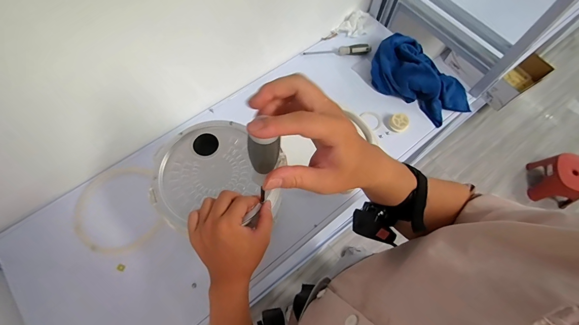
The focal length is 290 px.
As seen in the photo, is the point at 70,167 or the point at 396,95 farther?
the point at 396,95

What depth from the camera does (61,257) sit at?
0.686 meters

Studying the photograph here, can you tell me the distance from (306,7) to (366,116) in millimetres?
352

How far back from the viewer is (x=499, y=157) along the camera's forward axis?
180.8 cm

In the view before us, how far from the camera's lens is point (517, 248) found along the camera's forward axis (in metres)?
0.256

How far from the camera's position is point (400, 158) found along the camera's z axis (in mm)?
841

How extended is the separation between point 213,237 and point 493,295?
0.998 feet

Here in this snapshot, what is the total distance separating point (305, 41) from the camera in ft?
2.865

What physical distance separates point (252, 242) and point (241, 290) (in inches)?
2.51

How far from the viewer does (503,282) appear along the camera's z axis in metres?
0.244

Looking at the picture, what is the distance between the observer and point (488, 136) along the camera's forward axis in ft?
5.986

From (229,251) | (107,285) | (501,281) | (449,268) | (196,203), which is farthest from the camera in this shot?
(107,285)

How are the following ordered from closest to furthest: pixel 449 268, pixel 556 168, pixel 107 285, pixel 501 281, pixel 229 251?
pixel 501 281 < pixel 449 268 < pixel 229 251 < pixel 107 285 < pixel 556 168

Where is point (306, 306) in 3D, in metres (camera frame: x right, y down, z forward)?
(0.026, 0.211, 0.431)

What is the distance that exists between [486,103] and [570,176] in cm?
57.3

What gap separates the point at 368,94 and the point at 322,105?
1.890 ft

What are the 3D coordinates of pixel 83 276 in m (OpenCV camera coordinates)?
(-0.493, 0.274, 0.707)

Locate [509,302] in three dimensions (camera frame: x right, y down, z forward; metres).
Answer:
(0.170, 0.108, 0.228)

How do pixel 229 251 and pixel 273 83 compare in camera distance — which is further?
pixel 229 251

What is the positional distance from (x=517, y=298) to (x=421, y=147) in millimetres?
632

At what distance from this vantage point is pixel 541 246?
24.6cm

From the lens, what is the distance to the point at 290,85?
0.857 ft

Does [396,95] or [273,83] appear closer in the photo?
[273,83]
